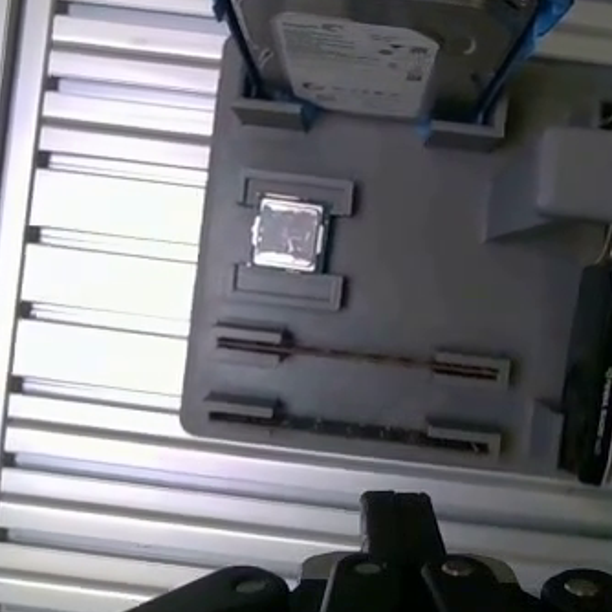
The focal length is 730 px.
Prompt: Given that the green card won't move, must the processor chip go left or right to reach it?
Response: Right.

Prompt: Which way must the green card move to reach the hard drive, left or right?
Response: Left.

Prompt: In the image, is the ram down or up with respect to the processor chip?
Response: Down.

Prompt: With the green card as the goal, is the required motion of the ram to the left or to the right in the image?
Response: Right.

